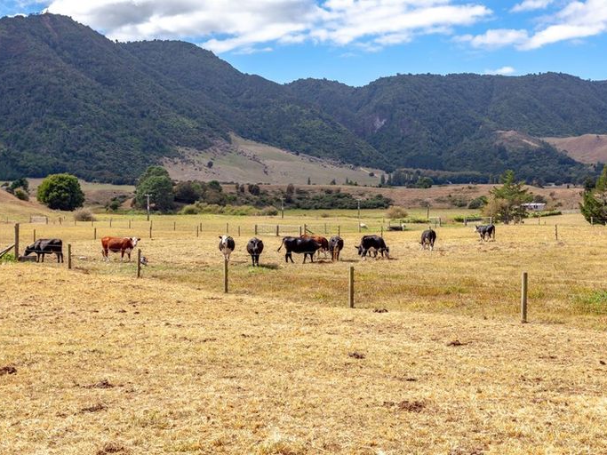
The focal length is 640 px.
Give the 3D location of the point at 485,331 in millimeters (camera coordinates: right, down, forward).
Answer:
(4532, 2576, 15920)

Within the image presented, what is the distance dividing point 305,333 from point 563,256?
24.5m

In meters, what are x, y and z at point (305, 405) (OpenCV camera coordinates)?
(0.03, 2.71, 9.75)

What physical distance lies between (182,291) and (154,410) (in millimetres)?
13115

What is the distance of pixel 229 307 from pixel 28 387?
9.01m

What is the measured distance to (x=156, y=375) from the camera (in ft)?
37.8

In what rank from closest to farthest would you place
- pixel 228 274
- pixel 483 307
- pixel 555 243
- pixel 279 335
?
1. pixel 279 335
2. pixel 483 307
3. pixel 228 274
4. pixel 555 243

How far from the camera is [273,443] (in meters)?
8.12

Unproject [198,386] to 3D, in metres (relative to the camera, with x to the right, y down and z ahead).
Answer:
(-1.77, 2.68, 10.81)

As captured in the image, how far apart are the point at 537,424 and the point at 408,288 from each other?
46.4ft

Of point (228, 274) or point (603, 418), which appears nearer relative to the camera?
point (603, 418)

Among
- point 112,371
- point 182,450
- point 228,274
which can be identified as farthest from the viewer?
point 228,274

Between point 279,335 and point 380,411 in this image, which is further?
point 279,335

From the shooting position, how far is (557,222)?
77.9 meters

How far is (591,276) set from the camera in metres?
27.0

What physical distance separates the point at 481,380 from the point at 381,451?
4089 mm

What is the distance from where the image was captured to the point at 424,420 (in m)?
9.06

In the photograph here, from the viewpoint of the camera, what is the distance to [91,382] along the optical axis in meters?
11.0

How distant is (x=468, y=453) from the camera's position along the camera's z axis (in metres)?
7.89

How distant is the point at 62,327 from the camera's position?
15.8 metres

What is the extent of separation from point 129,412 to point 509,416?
551cm

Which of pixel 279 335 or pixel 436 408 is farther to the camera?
pixel 279 335

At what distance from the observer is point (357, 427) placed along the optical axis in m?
8.82
